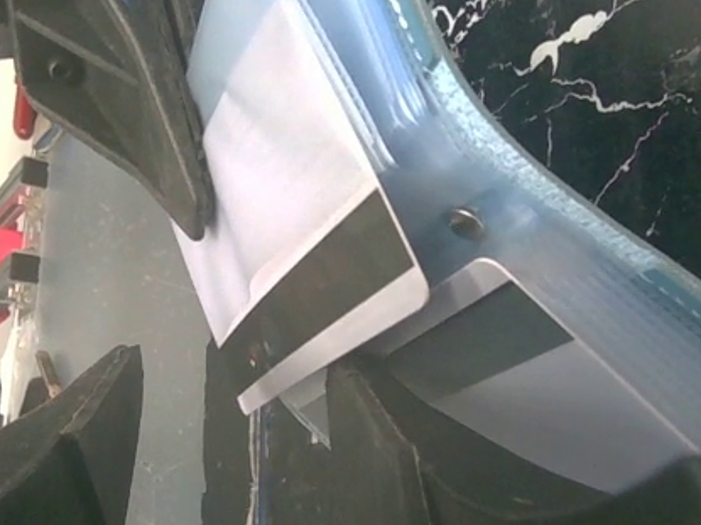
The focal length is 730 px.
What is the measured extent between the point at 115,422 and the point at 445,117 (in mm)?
69

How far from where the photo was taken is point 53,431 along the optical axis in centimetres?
8.9

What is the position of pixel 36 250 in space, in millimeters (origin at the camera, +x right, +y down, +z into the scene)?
(-340, -13, 752)

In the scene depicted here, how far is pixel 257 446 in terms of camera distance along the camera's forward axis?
1.159ft

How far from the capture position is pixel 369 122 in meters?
0.118

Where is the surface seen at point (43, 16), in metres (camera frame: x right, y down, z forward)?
(-0.077, -0.062, 0.173)

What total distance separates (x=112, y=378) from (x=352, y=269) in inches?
1.67

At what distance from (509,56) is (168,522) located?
0.308 metres

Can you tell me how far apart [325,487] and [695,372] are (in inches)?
8.81

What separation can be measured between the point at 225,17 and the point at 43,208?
697mm

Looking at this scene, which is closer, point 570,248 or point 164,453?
point 570,248

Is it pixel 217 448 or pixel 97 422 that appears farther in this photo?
pixel 217 448

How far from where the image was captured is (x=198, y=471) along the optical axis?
0.395 m

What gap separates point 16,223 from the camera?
834 millimetres

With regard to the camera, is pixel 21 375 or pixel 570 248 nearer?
pixel 570 248

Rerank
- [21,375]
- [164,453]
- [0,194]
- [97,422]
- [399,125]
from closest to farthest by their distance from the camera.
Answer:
[97,422] < [399,125] < [164,453] < [21,375] < [0,194]

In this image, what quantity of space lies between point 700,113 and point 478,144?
12.5cm

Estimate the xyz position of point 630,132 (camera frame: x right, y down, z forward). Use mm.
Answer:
(81, -38, 230)

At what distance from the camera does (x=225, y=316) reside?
15.8cm

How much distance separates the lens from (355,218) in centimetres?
11.8

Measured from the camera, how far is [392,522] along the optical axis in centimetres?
8.3

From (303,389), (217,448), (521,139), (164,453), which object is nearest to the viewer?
(303,389)

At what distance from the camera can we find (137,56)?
0.151 m
